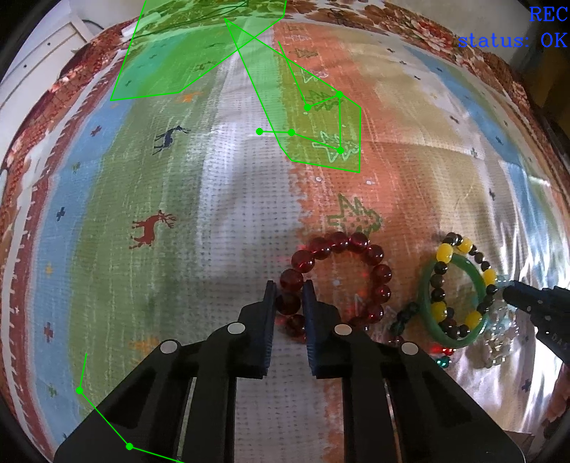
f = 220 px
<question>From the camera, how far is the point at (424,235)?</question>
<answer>Approximately 14.5 cm.</answer>
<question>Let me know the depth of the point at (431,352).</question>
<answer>I'd estimate 11.2 cm.</answer>
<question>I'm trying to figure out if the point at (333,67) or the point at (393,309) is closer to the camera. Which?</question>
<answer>It's the point at (393,309).</answer>
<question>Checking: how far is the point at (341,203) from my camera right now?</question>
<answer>Approximately 14.8 cm.</answer>
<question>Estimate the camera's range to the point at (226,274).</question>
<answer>Around 12.2 cm.</answer>
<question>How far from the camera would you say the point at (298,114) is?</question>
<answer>Roughly 18.1 cm.</answer>
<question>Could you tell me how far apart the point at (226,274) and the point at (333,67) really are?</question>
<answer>Best guess: 28.5 cm.</answer>
